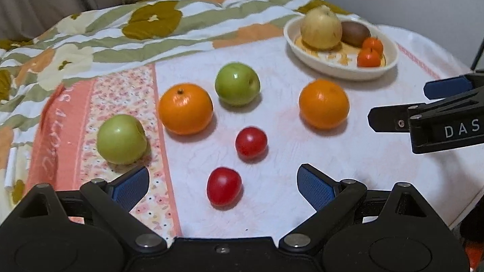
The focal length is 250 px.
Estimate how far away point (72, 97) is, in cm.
35.4
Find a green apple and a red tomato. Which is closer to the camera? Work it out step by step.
Green apple: at (237, 84), depth: about 28.6 cm
Red tomato: at (224, 186), depth: about 21.0 cm
Comparison: 21.0 < 28.6
Answer: red tomato
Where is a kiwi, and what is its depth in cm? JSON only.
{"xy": [357, 33], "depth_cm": 37.6}
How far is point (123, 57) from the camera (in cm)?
79.8
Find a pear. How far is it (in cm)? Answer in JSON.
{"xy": [321, 29], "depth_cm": 35.5}
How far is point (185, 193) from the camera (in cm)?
23.1
